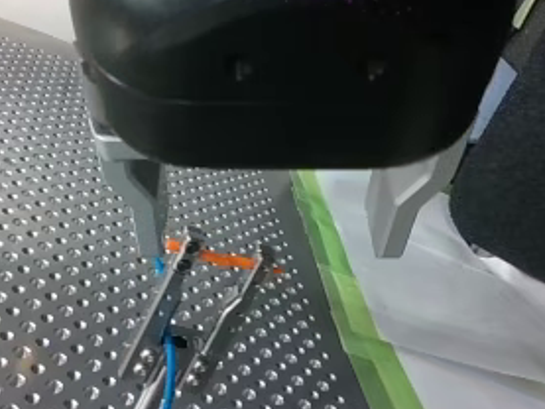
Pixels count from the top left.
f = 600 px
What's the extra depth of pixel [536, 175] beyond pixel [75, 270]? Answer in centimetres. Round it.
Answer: 40
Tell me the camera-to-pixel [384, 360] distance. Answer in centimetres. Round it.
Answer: 47
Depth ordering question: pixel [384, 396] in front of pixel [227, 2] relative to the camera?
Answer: No
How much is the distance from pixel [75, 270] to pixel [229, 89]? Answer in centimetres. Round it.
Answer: 35
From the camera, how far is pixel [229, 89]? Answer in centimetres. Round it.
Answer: 8
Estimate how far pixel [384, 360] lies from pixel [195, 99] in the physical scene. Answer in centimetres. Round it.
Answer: 43
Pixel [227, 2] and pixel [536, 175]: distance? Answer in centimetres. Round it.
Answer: 80
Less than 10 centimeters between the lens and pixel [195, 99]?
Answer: Yes
